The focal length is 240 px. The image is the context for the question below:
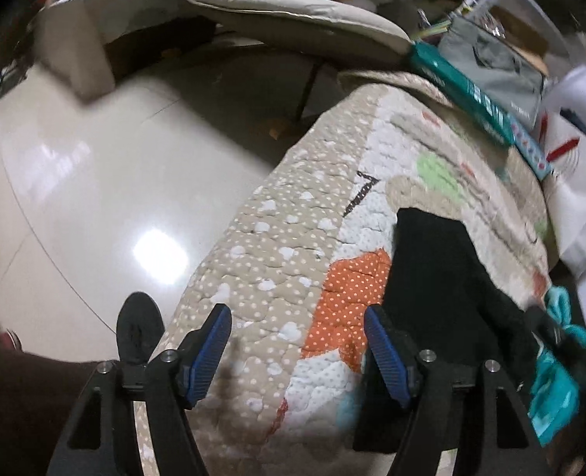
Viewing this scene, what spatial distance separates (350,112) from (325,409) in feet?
1.131

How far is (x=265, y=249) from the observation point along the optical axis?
18.4cm

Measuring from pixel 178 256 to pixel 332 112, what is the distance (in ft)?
1.301

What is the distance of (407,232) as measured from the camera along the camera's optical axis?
0.188 meters

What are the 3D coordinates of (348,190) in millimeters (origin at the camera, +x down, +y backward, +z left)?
(-43, -211, -51)

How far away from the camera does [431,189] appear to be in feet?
0.802

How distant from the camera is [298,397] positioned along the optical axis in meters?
0.123

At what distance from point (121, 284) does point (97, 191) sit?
25.0 cm

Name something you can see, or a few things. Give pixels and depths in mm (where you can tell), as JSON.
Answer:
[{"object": "pants", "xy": [434, 274]}, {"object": "quilt", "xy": [279, 235], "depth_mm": 190}, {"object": "glossy tiled floor", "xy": [84, 177]}]

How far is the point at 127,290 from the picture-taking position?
0.383 m

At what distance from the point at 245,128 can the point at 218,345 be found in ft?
2.265

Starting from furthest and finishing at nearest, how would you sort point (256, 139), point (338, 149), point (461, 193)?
point (256, 139), point (461, 193), point (338, 149)

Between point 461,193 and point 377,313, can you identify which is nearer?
point 377,313

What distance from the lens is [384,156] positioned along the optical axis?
0.802ft

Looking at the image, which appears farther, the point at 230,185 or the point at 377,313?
the point at 230,185

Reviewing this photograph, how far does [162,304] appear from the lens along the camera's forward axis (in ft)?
1.319

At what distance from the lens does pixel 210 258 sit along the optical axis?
186mm

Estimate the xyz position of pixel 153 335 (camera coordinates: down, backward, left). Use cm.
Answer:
(16.6, -33.8, 24.2)
